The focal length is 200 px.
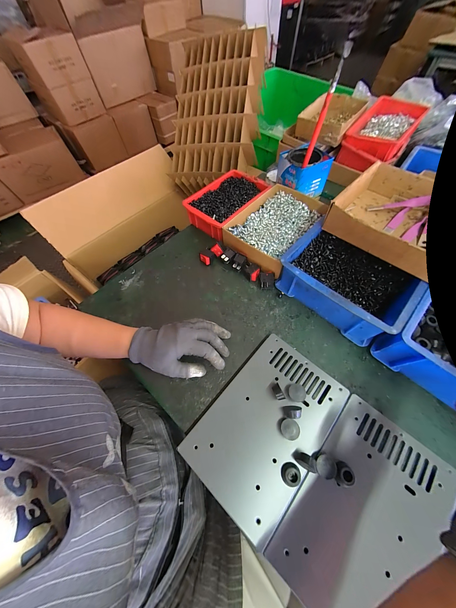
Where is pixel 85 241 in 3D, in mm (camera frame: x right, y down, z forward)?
(-487, -215, 672)

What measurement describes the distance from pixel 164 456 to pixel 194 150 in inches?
34.12

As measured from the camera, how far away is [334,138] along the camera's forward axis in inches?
20.60

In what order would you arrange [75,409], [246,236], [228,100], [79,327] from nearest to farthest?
[75,409] → [79,327] → [246,236] → [228,100]

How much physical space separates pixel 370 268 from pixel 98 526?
19.77 inches

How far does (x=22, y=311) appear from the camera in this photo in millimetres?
264

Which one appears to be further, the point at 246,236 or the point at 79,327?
the point at 246,236

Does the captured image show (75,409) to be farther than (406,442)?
No

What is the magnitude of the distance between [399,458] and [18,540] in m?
0.394

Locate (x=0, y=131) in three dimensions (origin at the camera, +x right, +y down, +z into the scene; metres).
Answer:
(-1.820, -1.378, 1.567)

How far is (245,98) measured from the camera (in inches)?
24.83

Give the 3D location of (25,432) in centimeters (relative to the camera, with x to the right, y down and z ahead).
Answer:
(-17.4, 11.1, 16.9)

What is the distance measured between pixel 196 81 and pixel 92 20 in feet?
5.653

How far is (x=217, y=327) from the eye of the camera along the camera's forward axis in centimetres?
34.8

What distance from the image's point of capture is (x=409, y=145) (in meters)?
0.566

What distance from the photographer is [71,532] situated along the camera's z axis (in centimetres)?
13.1

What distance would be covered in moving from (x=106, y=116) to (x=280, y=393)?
97.60 inches

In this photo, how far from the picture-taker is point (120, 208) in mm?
712

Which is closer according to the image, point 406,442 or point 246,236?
point 406,442

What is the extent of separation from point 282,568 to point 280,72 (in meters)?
1.601

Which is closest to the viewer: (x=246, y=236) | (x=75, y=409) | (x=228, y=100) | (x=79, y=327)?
(x=75, y=409)

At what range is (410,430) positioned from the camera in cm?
29.0

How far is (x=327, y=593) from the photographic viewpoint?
0.211 meters
